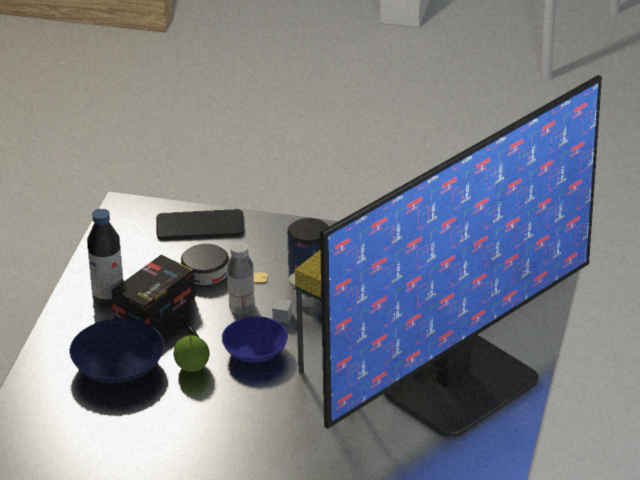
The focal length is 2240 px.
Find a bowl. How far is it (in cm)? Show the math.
Position in the image: (254, 339)
Edge pixels: (221, 339), (287, 339)
Size in pixels = 287 - 221 = 66 px
True size ≈ 11.1 cm
Depth = focal length · true size / size in pixels = 2240 · 11.1 / 66 = 376.7 cm
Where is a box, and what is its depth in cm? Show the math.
Position in the image: (155, 292)
Edge pixels: (122, 317), (190, 268)
Size in pixels = √((190 - 122)² + (317 - 268)²) = 84 px
True size ≈ 14.4 cm
Depth = focal length · true size / size in pixels = 2240 · 14.4 / 84 = 384.0 cm
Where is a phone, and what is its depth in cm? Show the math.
Position in the image: (199, 224)
Edge pixels: (156, 226), (243, 222)
Size in pixels = √((243 - 156)² + (226 - 222)²) = 87 px
True size ≈ 15.9 cm
Depth = focal length · true size / size in pixels = 2240 · 15.9 / 87 = 409.4 cm
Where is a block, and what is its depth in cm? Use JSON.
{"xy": [282, 310], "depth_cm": 380.4}
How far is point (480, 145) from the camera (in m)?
3.41
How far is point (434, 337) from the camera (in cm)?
355.0
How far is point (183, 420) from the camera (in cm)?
361.9
